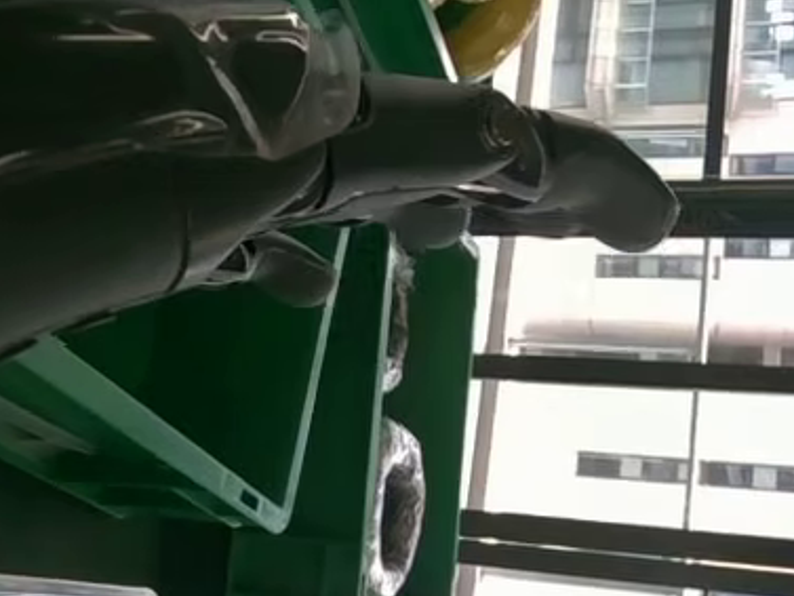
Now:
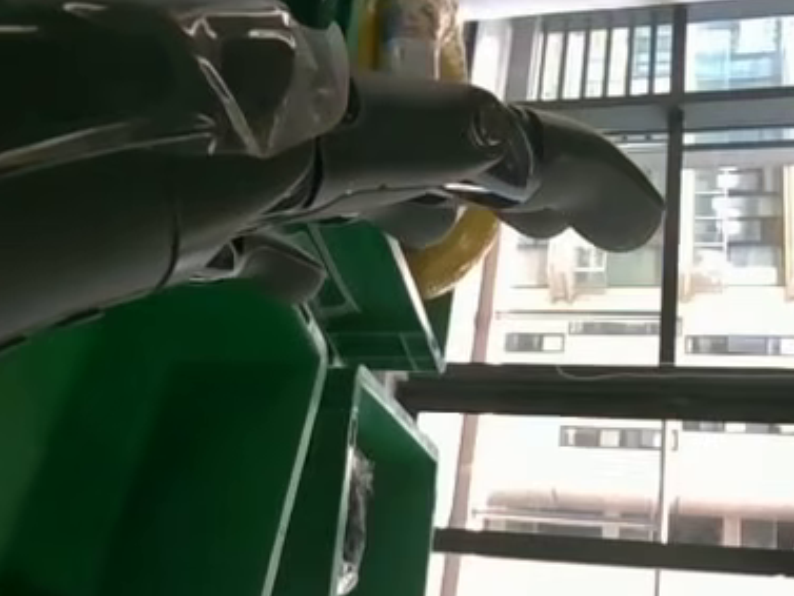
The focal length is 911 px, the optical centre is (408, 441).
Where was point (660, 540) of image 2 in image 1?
[699, 361]
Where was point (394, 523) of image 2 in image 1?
[435, 326]
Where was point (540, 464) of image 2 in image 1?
[576, 293]
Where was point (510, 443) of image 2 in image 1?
[547, 269]
